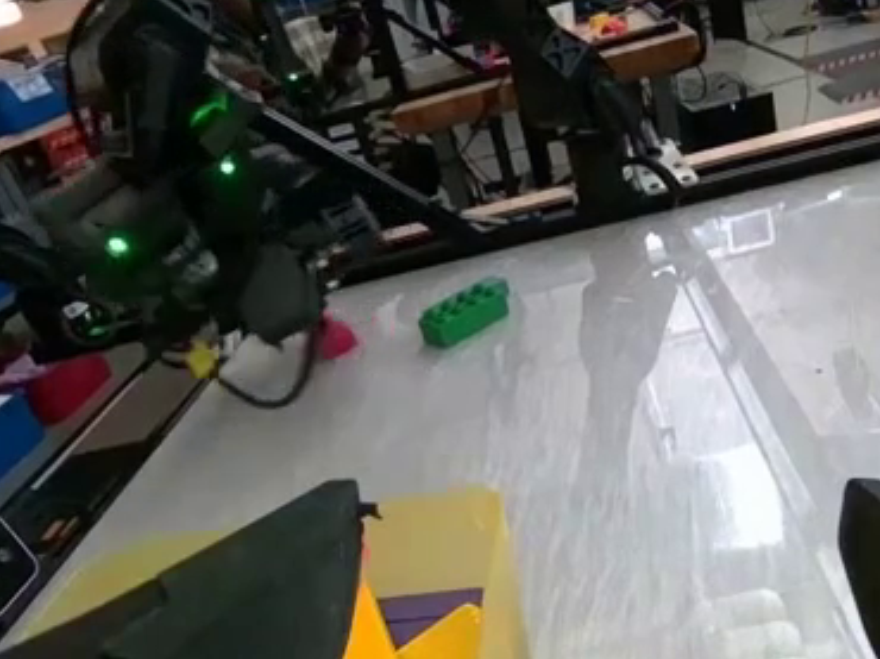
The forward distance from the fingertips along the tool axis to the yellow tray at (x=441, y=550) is 16.9 centimeters.
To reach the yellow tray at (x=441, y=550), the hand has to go left.
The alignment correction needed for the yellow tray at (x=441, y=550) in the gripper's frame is 4.2 centimeters to the left and 11.1 centimeters down.
